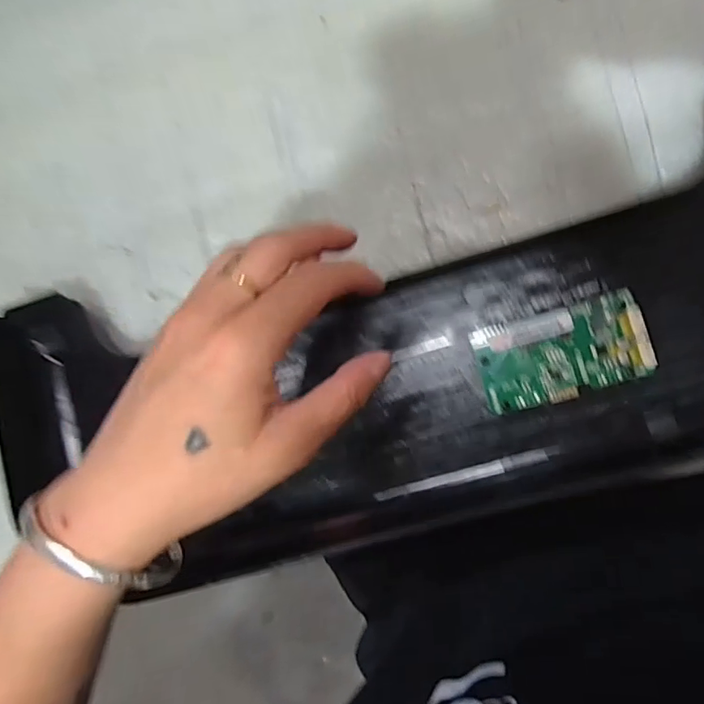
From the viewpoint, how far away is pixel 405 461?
11.94 inches

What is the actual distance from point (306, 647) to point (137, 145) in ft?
3.703

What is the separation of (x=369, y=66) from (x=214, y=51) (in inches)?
4.11

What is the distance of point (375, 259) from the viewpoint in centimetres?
32.0

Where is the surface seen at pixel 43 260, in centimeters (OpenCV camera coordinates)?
(-19.9, -5.8, 37.6)

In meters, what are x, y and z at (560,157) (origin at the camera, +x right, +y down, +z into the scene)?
(0.128, -0.116, 0.303)

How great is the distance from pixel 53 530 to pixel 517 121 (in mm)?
313

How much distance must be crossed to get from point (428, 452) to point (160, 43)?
1.058 feet

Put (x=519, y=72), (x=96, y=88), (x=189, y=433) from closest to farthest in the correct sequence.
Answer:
1. (x=189, y=433)
2. (x=519, y=72)
3. (x=96, y=88)

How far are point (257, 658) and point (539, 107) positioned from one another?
1.178m

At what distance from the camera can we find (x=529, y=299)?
0.949 ft

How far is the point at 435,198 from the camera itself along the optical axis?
1.052 ft

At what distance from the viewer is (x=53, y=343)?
36.0cm

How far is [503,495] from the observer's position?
0.299 m

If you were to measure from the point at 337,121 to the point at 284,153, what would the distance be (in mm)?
40

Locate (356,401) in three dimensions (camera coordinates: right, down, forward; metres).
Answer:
(0.004, 0.021, 0.212)

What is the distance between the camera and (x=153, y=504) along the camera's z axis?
7.45 inches

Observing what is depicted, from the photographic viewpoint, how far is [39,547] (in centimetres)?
18.8

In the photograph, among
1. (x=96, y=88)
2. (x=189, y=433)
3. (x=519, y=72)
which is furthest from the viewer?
(x=96, y=88)

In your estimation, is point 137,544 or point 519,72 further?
point 519,72

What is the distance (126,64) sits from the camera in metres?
0.380

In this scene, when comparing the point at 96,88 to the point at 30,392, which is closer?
the point at 30,392

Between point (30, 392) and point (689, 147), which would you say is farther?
point (30, 392)
